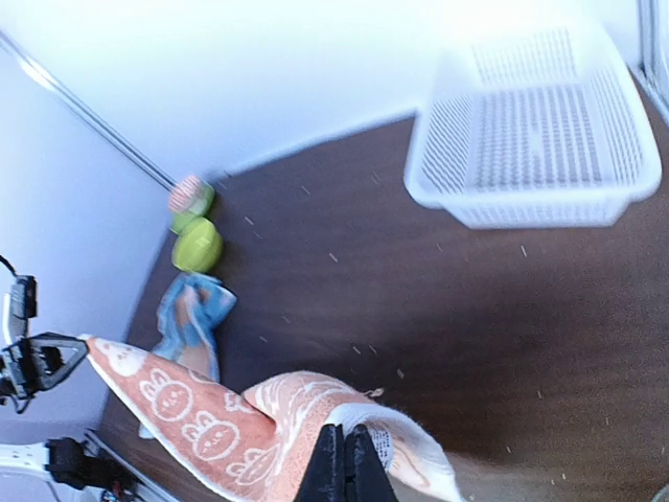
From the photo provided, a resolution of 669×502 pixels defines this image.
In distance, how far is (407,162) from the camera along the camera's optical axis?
0.55 m

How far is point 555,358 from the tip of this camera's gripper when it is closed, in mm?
296

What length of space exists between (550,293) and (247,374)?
415 mm

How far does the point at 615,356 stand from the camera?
0.848ft

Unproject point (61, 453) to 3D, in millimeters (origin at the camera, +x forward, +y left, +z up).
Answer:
(423, 499, -366)

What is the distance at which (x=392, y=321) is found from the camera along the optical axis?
1.361 feet

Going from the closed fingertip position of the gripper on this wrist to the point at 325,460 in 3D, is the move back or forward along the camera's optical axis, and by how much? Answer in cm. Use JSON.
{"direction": "back", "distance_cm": 2.1}

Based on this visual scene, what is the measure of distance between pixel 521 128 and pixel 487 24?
0.18 m

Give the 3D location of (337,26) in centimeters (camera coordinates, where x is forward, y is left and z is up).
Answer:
(51.0, 0.4, 36.8)

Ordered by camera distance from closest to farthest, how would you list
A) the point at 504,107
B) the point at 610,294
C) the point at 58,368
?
1. the point at 610,294
2. the point at 58,368
3. the point at 504,107

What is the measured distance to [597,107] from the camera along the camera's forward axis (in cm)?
38.1

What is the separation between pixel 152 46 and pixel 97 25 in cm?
15.0

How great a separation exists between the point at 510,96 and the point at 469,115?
0.275 ft

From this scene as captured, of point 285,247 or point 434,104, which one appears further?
point 285,247

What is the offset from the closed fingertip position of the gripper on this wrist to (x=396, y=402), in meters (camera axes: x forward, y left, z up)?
(0.266, -0.060, -0.112)

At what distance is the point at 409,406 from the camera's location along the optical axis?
13.73 inches

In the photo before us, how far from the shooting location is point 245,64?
59.8 centimetres

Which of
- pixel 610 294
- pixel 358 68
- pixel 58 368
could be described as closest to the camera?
pixel 610 294

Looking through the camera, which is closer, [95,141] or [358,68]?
[358,68]

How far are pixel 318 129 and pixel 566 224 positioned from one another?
524mm

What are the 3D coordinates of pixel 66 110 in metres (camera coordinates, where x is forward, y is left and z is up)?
(0.702, 0.732, 0.371)

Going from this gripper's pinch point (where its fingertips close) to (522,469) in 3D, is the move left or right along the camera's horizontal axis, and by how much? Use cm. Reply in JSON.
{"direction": "right", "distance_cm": 16.7}

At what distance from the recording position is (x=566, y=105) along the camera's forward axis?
424 millimetres

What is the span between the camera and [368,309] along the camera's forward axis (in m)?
0.44

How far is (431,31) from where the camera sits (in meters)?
0.48

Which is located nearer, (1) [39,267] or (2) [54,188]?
(1) [39,267]

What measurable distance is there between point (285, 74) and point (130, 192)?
58.0 cm
